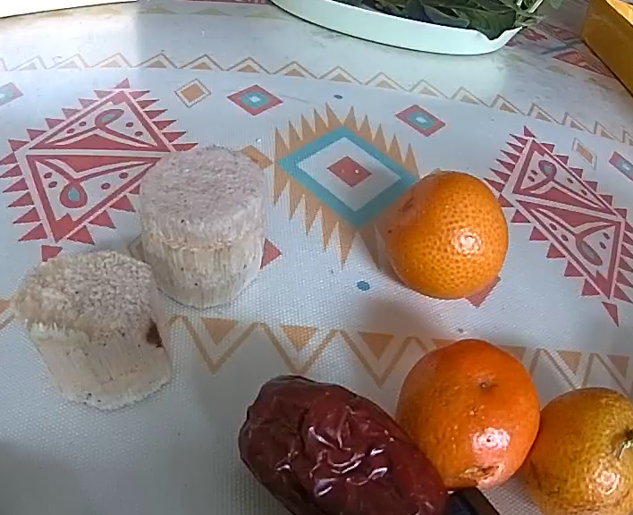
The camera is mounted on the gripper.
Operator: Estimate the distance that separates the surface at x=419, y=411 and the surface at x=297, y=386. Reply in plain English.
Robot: About 2.6 cm apart.
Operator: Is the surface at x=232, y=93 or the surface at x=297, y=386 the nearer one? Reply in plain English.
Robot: That's the surface at x=297, y=386.
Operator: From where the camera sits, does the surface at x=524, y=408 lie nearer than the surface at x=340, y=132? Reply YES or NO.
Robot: YES
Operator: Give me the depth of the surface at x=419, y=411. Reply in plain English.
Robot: I'd estimate 10.8 cm.
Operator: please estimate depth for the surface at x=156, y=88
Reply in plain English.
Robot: The surface at x=156, y=88 sits about 22.3 cm away.
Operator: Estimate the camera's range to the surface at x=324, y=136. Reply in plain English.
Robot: I'd say 21.2 cm.
